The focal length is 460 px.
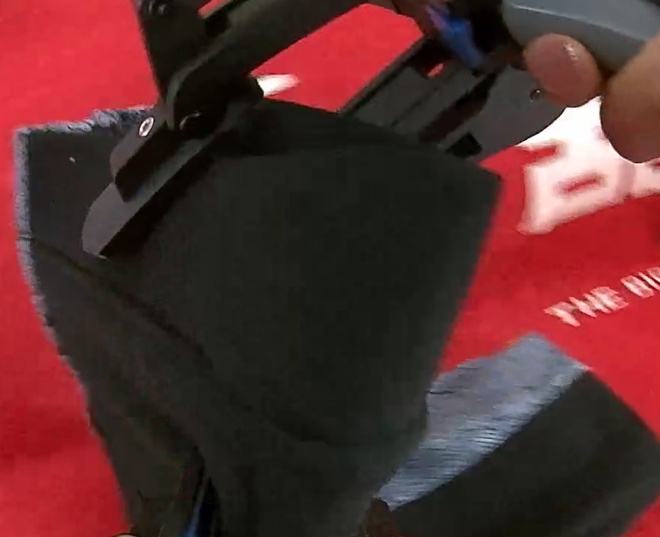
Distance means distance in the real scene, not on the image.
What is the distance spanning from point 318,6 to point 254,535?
3.99 inches

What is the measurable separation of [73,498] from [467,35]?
0.408m

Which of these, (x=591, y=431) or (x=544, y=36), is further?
(x=591, y=431)

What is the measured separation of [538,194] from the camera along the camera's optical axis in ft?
1.306

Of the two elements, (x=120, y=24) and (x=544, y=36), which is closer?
(x=544, y=36)

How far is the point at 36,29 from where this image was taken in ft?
0.845

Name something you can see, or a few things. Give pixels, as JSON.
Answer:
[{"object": "pants", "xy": [264, 317]}]

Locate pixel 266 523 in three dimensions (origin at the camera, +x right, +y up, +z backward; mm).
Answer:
(-11, -47, -75)

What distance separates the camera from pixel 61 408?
313mm

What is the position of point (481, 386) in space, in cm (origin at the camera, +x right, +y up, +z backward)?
(11.1, -8.1, -30.8)

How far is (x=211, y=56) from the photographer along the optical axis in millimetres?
77

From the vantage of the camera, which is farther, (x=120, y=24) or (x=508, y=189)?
(x=508, y=189)

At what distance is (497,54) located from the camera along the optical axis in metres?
0.093

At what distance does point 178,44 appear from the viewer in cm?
7.5

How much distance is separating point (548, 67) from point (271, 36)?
56 mm

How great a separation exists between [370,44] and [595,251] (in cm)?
33.0

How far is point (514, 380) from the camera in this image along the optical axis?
30.6cm

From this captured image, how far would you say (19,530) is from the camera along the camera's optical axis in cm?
27.1
